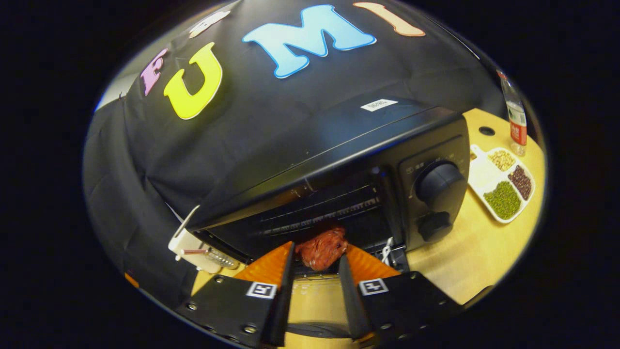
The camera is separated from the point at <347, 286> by 0.07 metres.
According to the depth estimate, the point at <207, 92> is 0.34 metres from the camera.
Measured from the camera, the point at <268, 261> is 0.10 metres away.
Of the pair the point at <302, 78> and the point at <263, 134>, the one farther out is the point at <263, 134>.
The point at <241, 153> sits 0.45 metres from the camera.
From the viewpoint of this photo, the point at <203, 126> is 0.40 metres away.
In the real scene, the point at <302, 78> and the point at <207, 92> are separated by 0.31 metres, point to point.
